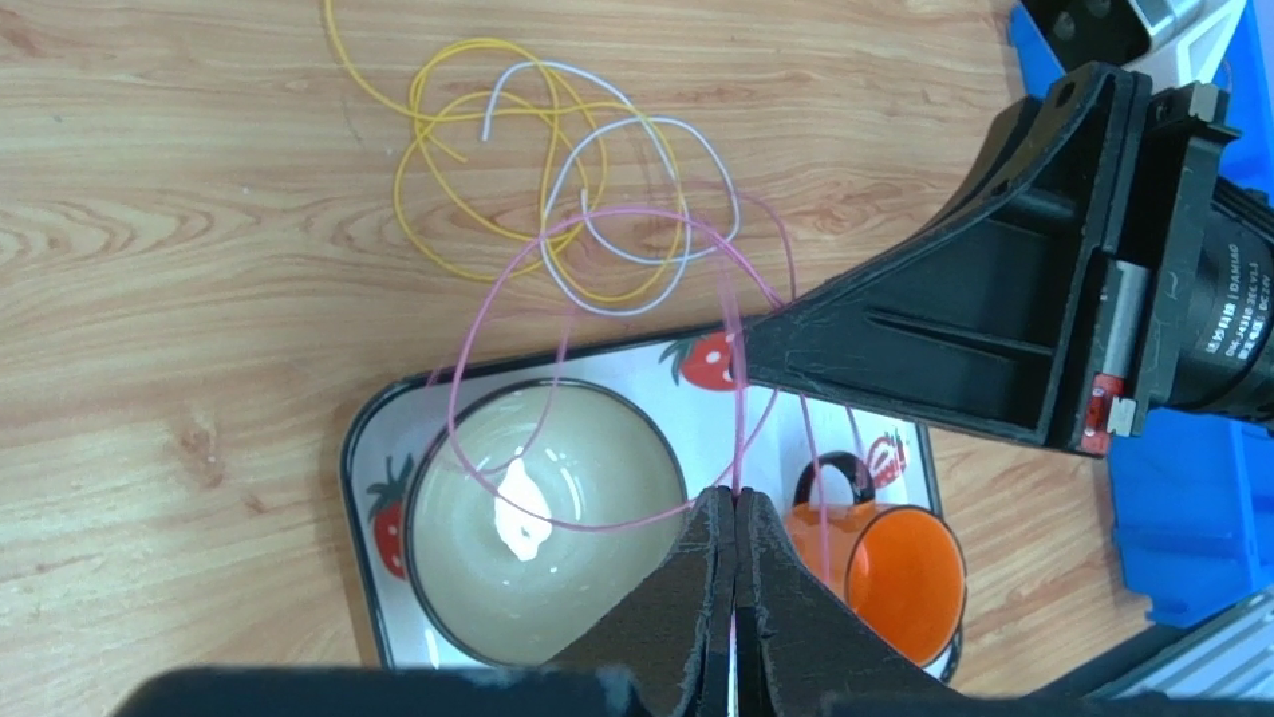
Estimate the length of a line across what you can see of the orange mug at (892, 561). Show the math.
True span: about 12.0 cm
Edge pixels: (800, 478), (960, 622)
Span in pixels = sqrt((960 - 800)^2 + (622 - 478)^2) = 215 px
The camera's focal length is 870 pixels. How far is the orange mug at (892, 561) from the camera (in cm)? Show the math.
Depth = focal length * true span / span in pixels = 870 * 12.0 / 215 = 48.6 cm
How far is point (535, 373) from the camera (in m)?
0.439
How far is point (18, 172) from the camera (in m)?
0.340
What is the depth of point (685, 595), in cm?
9.5
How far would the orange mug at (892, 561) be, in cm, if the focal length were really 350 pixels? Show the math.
Depth = focal length * true span / span in pixels = 350 * 12.0 / 215 = 19.5 cm
